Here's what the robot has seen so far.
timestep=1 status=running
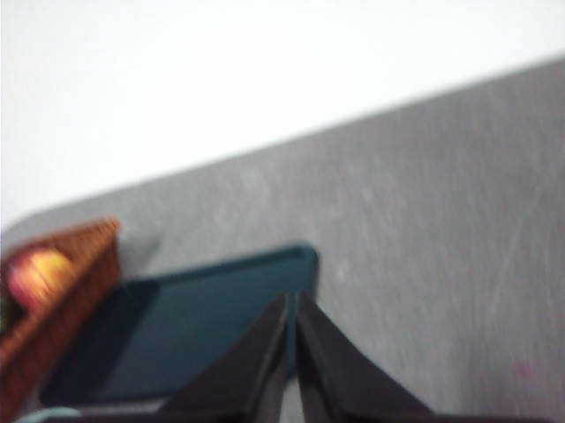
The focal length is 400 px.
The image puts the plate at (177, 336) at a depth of 38 cm.
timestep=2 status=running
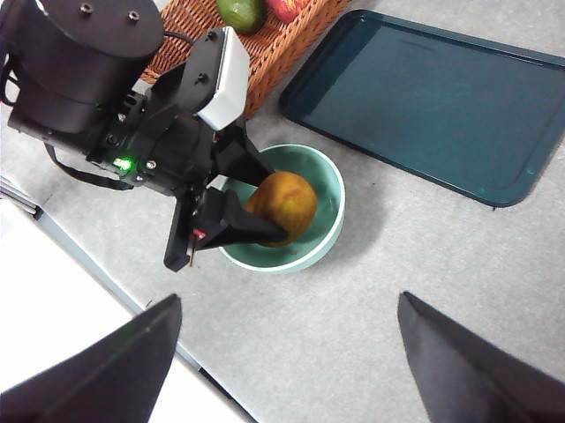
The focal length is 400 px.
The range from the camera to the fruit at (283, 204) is 31 cm.
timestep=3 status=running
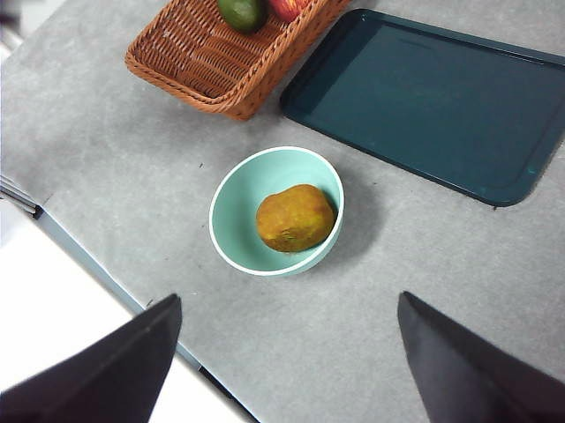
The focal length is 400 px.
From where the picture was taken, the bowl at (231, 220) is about 37 cm away.
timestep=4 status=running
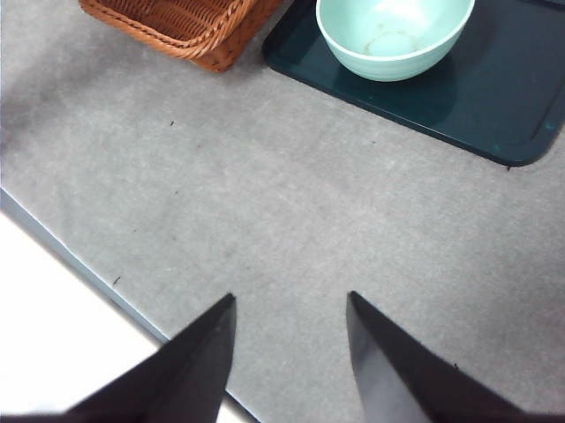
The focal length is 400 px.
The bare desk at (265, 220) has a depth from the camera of 33 cm.
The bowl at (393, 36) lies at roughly 36 cm from the camera.
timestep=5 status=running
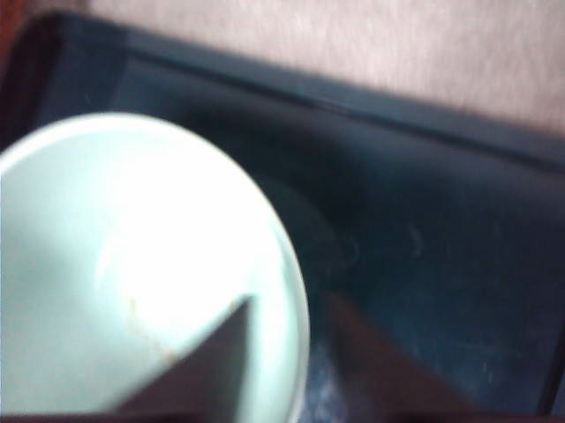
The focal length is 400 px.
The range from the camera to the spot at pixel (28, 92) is 19 cm.
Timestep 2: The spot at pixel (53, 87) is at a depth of 20 cm.
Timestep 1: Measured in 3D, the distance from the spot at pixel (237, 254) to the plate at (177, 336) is 12 cm.
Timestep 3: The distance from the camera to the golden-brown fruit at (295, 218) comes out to 34 cm.
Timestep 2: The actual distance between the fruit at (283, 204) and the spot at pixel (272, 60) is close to 18 cm.
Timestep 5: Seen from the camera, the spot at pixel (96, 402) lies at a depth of 14 cm.
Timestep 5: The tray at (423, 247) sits 15 cm from the camera.
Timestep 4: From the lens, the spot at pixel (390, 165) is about 32 cm away.
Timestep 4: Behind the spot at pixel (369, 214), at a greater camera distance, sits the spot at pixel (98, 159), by 8 cm.
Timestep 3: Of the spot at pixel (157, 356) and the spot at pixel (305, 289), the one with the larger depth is the spot at pixel (305, 289).
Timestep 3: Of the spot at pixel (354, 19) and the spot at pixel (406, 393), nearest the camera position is the spot at pixel (406, 393).
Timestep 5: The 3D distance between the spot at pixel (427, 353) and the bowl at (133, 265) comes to 12 cm.
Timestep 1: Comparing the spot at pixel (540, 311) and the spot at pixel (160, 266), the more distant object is the spot at pixel (160, 266).
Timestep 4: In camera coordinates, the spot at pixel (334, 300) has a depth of 30 cm.
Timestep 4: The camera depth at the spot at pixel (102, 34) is 46 cm.
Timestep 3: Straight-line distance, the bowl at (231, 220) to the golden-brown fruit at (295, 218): 7 cm.
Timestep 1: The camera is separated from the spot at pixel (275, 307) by 11 cm.
